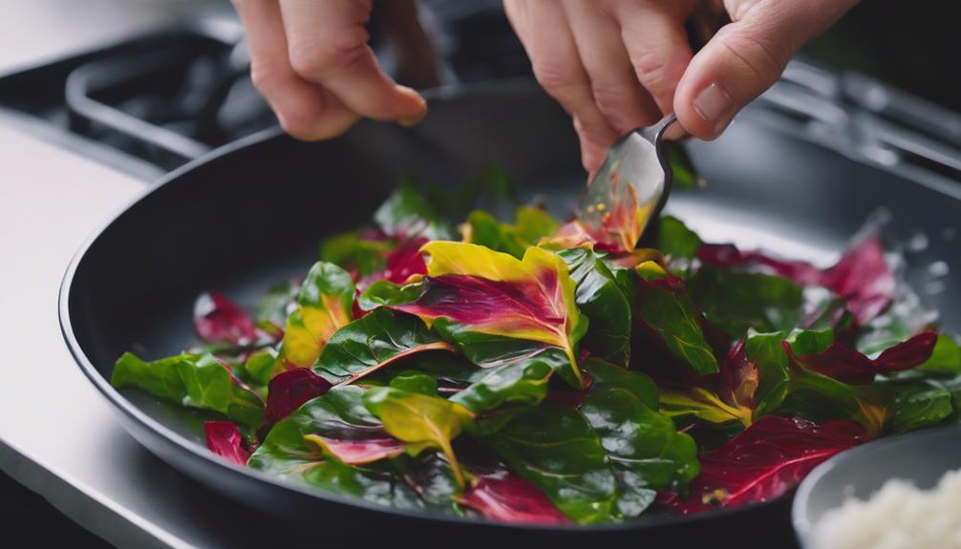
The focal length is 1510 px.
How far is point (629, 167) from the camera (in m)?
0.57
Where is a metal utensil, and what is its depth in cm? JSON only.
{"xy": [629, 185], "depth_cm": 56.8}
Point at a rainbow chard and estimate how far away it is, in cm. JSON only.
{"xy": [494, 305], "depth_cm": 50.5}
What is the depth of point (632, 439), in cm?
46.7
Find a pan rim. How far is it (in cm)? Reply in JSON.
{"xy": [277, 482], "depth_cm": 42.7}
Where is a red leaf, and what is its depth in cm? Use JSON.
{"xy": [765, 462], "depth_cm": 48.1}
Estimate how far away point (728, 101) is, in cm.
51.1
